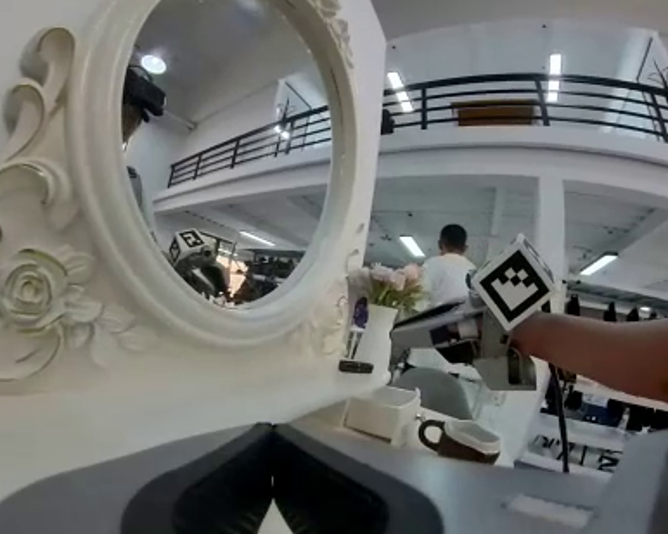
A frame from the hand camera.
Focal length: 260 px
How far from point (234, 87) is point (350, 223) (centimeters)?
Just about 442.3 centimeters.
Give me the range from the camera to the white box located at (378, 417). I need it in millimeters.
Roughly 425 millimeters.
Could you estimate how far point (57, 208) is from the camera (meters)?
Approximately 0.137 meters.
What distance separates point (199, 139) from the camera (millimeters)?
Point (199, 139) sits about 4522 millimeters away.
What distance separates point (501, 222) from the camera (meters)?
Around 3.530 meters.
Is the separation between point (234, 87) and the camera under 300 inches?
yes
